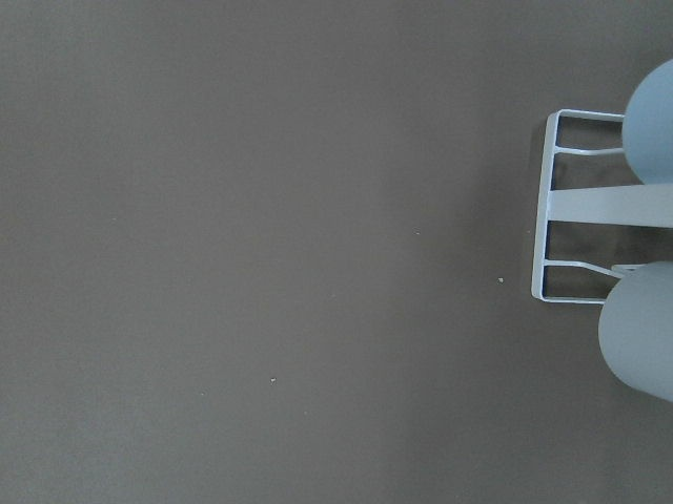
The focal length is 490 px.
the cup rack at pixel (589, 205) distance from lens: 29.1 cm
viewer distance to the point at (136, 55): 32.4 cm
the point at (3, 160) camera range: 32.6 cm
the point at (414, 464) distance to camera: 35.8 cm
distance camera to the point at (309, 180): 33.7 cm
estimated depth of the point at (362, 80): 33.2 cm
measured depth of the point at (233, 183): 33.4 cm
